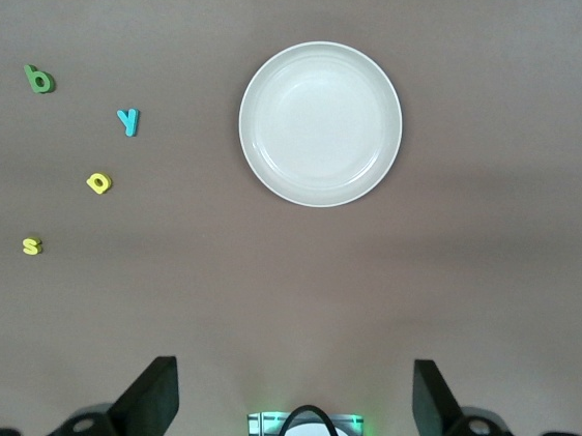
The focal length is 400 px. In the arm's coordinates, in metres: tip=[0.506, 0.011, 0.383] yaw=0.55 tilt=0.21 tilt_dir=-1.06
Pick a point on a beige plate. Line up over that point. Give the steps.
Beige plate: pixel (320, 123)
Where the gripper would land: (316, 173)
Error right in the image ≈ 0.006 m
Error up in the image ≈ 0.063 m
Image right, in the arm's axes = (cos(yaw), sin(yaw)) = (cos(0.55), sin(0.55)) = (0.853, 0.523)
Image up, in the arm's axes = (-sin(yaw), cos(yaw)) = (-0.523, 0.853)
Move = error right × image right + error up × image up = 0.006 × (0.853, 0.523) + 0.063 × (-0.523, 0.853) = (-0.028, 0.057) m
New position = tip + move = (0.506, 0.011) + (-0.028, 0.057) = (0.478, 0.068) m
Distance to move = √((-0.028)² + 0.057²) = 0.064 m
Already lined up (within 0.02 m)? 0.064 ≥ 0.02, so no
